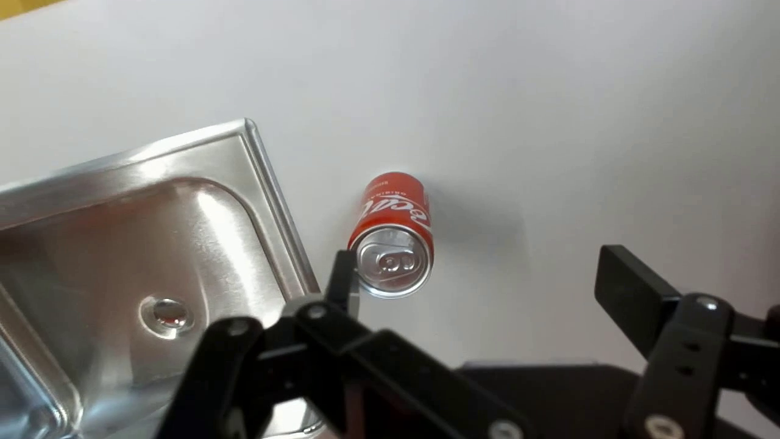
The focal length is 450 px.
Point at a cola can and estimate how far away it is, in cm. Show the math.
Pixel: (393, 207)
Edge pixels: (348, 239), (431, 231)
Span in the image = sqrt((431 - 348)**2 + (239 - 231)**2) = 83 px
Actual span ~ 5.2 cm
Depth = focal length * actual span / span in the image = 450 * 5.2 / 83 = 28.2 cm
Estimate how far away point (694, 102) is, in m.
0.344
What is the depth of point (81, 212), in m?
0.498
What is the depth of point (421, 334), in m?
0.434
